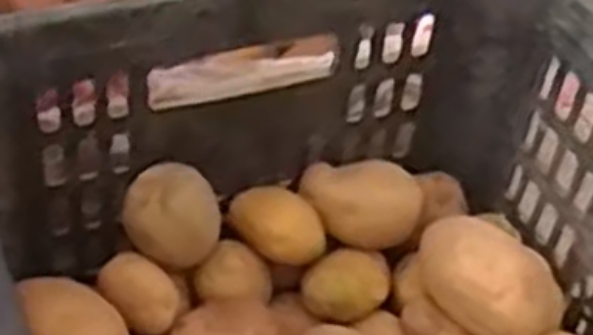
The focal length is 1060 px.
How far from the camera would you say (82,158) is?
1.864ft

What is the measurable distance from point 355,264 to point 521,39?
0.512 ft

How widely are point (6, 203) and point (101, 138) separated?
6.2 centimetres

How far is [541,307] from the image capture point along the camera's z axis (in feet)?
1.849

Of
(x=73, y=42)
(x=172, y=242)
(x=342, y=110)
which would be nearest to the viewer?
(x=73, y=42)

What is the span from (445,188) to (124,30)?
0.233 m

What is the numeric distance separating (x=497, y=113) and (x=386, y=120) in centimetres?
6.5

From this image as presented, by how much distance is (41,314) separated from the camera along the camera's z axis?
0.532 m

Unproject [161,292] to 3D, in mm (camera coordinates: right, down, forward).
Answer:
(-71, 66, 560)

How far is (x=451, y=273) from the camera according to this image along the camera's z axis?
56.6cm

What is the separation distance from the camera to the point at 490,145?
0.660m

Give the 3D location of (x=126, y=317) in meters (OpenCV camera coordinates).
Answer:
(-0.090, 0.079, 0.556)

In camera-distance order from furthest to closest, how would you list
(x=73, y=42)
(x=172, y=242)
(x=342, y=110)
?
1. (x=342, y=110)
2. (x=172, y=242)
3. (x=73, y=42)

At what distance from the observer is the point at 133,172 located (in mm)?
587

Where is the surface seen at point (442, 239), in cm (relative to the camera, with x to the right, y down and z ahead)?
(7.8, 3.9, 59.0)

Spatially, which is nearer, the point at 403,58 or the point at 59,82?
the point at 59,82

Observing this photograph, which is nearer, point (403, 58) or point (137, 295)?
point (137, 295)

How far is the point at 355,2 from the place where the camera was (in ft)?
1.913

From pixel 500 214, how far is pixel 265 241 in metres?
0.153

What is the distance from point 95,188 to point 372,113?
0.170 metres

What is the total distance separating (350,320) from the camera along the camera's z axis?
603 mm

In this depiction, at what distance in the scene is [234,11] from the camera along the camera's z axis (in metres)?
0.556
